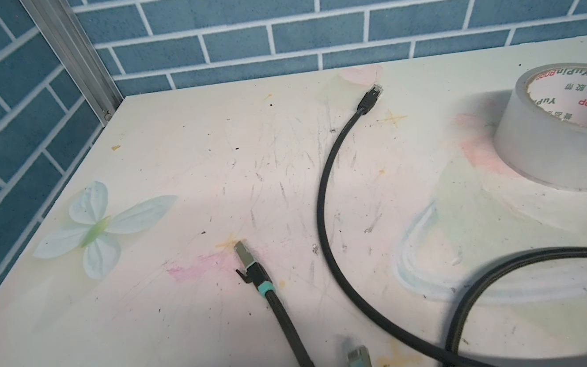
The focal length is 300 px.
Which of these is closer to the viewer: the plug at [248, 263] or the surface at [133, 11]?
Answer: Looks like the plug at [248, 263].
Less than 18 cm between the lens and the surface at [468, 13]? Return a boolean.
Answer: false
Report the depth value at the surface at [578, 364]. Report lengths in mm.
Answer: It's about 147 mm away.
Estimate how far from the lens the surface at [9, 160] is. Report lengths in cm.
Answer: 32.9 cm or so.
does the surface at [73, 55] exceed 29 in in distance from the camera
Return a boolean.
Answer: false
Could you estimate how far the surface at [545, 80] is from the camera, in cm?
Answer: 25.1 cm, roughly.
